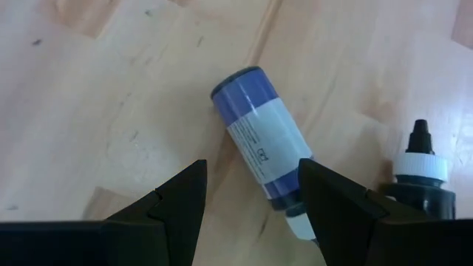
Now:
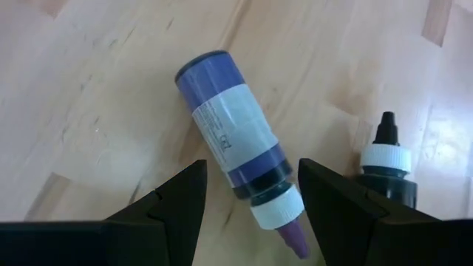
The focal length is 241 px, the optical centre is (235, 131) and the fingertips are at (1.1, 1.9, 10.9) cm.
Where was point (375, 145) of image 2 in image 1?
[408, 154]
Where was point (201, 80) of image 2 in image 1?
[236, 97]
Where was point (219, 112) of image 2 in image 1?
[256, 127]
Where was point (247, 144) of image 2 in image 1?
[284, 157]
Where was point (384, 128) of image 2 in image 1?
[417, 137]
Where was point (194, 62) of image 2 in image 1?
[230, 80]
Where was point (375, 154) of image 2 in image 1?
[409, 163]
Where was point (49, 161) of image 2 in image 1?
[94, 174]
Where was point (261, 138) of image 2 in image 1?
[297, 151]
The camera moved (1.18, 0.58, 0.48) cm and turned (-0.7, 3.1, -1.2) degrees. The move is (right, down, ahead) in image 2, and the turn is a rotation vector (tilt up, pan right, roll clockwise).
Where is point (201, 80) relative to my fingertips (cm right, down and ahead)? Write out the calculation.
Match in image 1: (236, 97)
Lens distortion: small
Without the rotation = (236, 97) rotated by (0.7, -3.1, 1.2) degrees = (224, 94)
Parallax in x = 224 − 201 = 23 px
Pixels from centre = 224 − 235 = -11 px
Depth = (focal length × move right − pixels from centre × move ahead) ÷ parallax = (241 × 1.18 − (-11) × 0.48) ÷ 23 = (284.38 − (-5.28)) ÷ 23 = 289.66 ÷ 23 = 12.6 cm
Right of the camera = (x − centre x) × depth ÷ focal length = (201 − 235) × 12.6 ÷ 241 = -1.8 cm
Down from the camera = (y − centre y) × depth ÷ focal length = (80 − 131) × 12.6 ÷ 241 = -2.7 cm
Offset = (right, down, depth) − fingertips = (-1.8, -2.7, 12.6) − (1.1, 1.9, 10.9) = (-2.9, -4.6, 1.7) cm
Between the fingers? no
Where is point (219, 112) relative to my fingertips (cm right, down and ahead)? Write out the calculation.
Match in image 1: (256, 127)
Lens distortion: small
Without the rotation = (256, 127) rotated by (0.7, -3.1, 1.2) degrees = (243, 124)
Parallax in x = 243 − 219 = 24 px
Pixels from centre = 243 − 235 = 8 px
Depth = (focal length × move right − pixels from centre × move ahead) ÷ parallax = (241 × 1.18 − 8 × 0.48) ÷ 24 = (284.38 − 3.84) ÷ 24 = 280.54 ÷ 24 = 11.7 cm
Right of the camera = (x − centre x) × depth ÷ focal length = (219 − 235) × 11.7 ÷ 241 = -0.8 cm
Down from the camera = (y − centre y) × depth ÷ focal length = (112 − 131) × 11.7 ÷ 241 = -0.9 cm
Offset = (right, down, depth) − fingertips = (-0.8, -0.9, 11.7) − (1.1, 1.9, 10.9) = (-1.9, -2.8, 0.8) cm
Between the fingers? no
